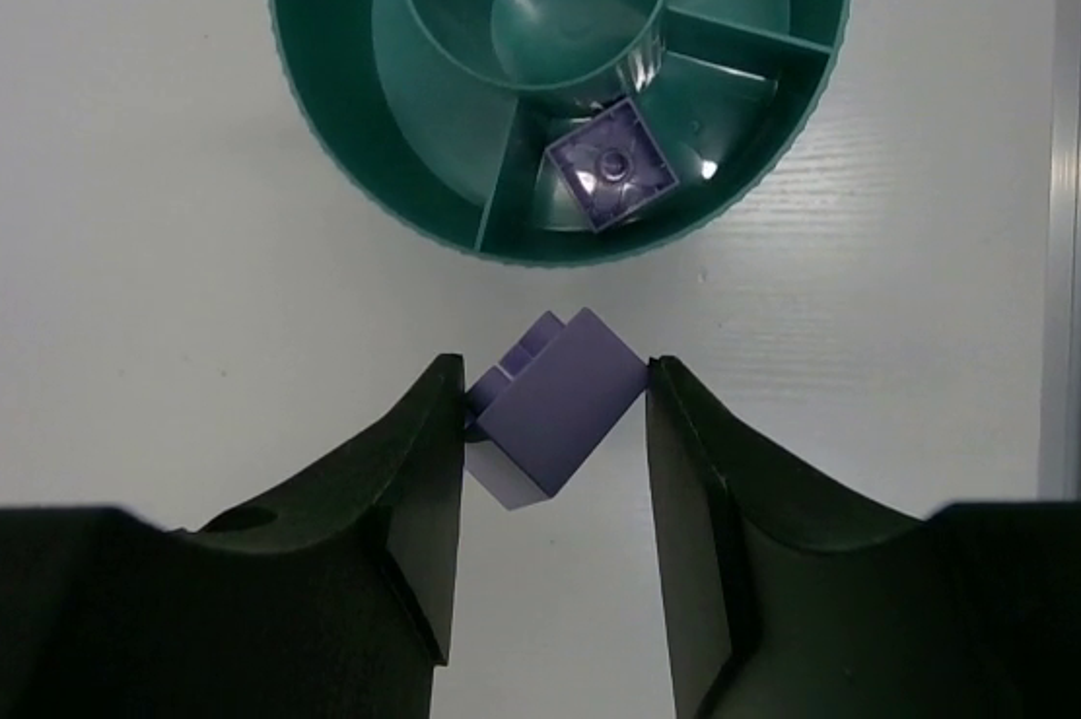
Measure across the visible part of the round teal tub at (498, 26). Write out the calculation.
Physical size ≈ 14.6 cm
Edges: (275, 26), (842, 26)
Size in pixels = 842 - 275 = 567 px
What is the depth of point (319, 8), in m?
0.224
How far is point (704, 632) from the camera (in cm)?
8.4
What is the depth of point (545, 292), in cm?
29.7
